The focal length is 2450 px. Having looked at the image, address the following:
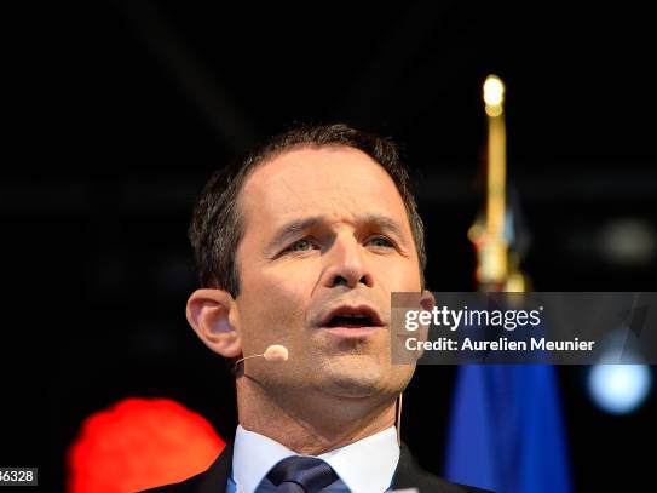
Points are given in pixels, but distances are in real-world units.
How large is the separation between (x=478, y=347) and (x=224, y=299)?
1.56 ft

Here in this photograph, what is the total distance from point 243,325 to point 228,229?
194 millimetres

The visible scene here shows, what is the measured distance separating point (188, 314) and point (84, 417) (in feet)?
3.75

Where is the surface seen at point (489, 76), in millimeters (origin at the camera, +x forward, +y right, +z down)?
(5622, 369, -388)

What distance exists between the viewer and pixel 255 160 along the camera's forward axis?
13.0 ft

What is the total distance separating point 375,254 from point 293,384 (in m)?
0.25

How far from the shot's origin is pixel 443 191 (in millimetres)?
5493

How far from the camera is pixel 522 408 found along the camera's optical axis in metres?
4.54

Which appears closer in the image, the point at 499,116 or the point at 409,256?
the point at 409,256

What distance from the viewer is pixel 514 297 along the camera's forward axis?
4184 mm

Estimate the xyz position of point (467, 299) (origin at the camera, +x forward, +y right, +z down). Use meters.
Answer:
(4.14, 0.23, 0.09)

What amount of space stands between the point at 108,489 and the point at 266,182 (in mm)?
912

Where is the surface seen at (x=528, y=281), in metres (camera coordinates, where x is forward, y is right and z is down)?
(5.43, 0.44, 0.08)

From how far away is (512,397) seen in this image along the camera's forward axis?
454cm

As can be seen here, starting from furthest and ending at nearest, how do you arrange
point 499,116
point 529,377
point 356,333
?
point 499,116 > point 529,377 > point 356,333

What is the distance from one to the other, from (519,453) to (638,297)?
0.39m

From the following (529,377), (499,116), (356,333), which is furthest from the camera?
(499,116)

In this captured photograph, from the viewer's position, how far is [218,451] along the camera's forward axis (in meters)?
4.77

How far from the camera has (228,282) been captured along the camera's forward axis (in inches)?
154

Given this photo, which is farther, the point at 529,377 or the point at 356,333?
the point at 529,377

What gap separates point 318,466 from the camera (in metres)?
3.66

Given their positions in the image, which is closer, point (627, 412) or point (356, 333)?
point (356, 333)

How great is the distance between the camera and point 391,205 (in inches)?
152
